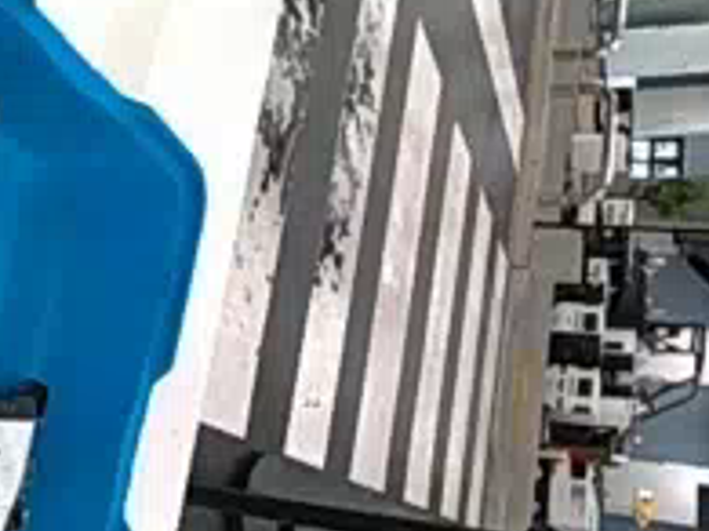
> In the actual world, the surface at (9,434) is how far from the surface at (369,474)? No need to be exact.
roughly 133 inches
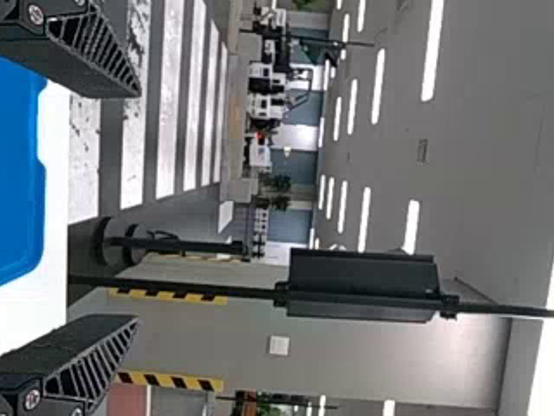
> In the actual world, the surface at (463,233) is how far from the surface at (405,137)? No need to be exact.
roughly 82 inches
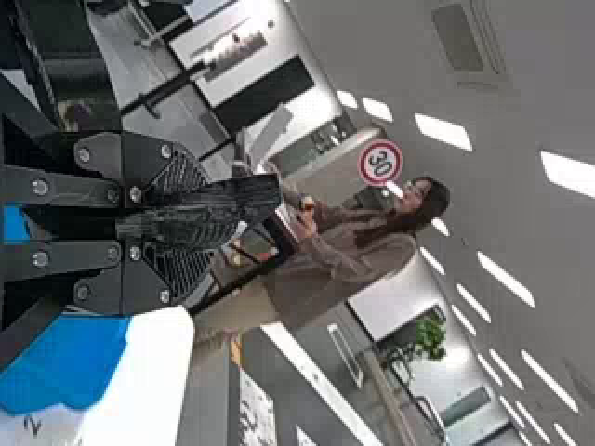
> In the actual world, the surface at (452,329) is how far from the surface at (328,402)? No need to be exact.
roughly 218 inches
